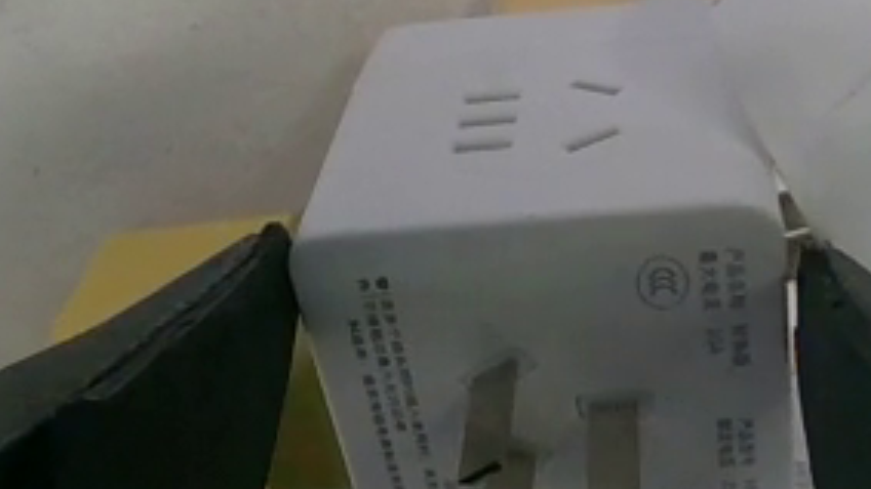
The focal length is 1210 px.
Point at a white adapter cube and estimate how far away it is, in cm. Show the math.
Pixel: (540, 262)
Endpoints: (307, 312), (784, 265)
Apparent span = √((784 − 307)² + (312 − 265)²) = 479 px
Actual span ≈ 5.6 cm
Depth = focal length × actual span ÷ apparent span = 1210 × 5.6 ÷ 479 = 14.1 cm
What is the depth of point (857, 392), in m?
0.114
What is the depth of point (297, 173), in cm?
22.0
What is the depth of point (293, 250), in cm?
14.0
